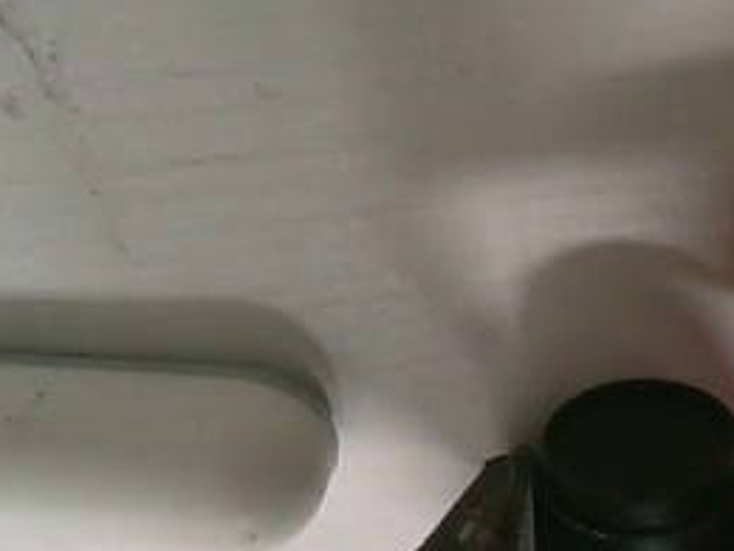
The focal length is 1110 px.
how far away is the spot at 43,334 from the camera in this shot 13.7 cm.
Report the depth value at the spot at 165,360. 13.8 cm.
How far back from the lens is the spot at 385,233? 12.3 cm.
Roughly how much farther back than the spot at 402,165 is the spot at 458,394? 2.1 cm.
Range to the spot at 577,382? 13.5 cm.
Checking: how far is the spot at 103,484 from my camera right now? 13.4 cm.
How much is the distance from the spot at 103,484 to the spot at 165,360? 1.6 cm.
